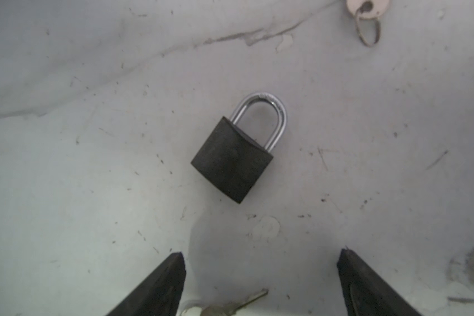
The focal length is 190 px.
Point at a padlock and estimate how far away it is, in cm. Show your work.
Position in the image: (230, 160)
Opposite edges: (214, 185), (275, 97)
Size in pixels = sqrt((275 - 214)^2 + (185 - 97)^2) = 107 px
True size: about 5.1 cm
Depth = focal length * true size / size in pixels = 190 * 5.1 / 107 = 9.1 cm
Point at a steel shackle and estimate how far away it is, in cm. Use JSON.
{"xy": [266, 97], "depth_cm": 9.6}
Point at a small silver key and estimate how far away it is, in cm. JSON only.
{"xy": [215, 315], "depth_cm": 10.4}
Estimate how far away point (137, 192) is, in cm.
10.8
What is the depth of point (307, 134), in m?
0.10
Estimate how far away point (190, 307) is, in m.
0.11
